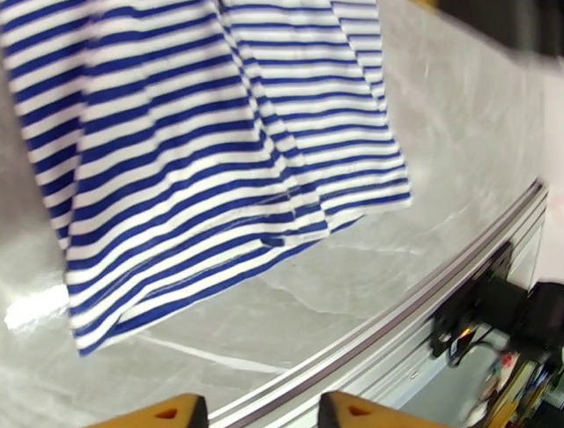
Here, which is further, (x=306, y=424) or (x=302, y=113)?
(x=306, y=424)

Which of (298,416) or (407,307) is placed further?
(407,307)

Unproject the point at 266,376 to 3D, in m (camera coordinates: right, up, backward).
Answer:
(-0.009, -0.104, -0.221)

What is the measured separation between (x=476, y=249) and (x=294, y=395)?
0.253 metres

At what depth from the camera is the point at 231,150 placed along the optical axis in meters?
0.156

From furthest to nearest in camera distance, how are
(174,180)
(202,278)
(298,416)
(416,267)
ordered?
1. (416,267)
2. (298,416)
3. (202,278)
4. (174,180)

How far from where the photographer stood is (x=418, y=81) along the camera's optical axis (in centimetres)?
23.2

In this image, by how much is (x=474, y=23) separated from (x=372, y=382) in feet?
1.000

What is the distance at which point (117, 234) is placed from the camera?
0.130 metres

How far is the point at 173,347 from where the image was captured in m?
0.175

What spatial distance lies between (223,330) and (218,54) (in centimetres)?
13.8

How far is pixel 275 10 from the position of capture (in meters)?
0.151

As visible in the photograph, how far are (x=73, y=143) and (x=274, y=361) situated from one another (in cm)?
17.3

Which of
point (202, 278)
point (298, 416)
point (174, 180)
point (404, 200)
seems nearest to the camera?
point (174, 180)

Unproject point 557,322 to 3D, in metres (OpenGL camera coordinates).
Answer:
(0.300, -0.113, -0.296)

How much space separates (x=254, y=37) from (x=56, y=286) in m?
0.139

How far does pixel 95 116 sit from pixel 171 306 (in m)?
0.093

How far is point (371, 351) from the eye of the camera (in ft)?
0.940

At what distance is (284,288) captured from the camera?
0.681 ft

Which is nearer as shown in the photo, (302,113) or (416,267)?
(302,113)

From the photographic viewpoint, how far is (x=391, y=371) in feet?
1.055

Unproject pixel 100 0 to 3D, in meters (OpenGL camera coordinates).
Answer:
(-0.067, 0.081, -0.107)

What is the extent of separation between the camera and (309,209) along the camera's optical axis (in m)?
0.182
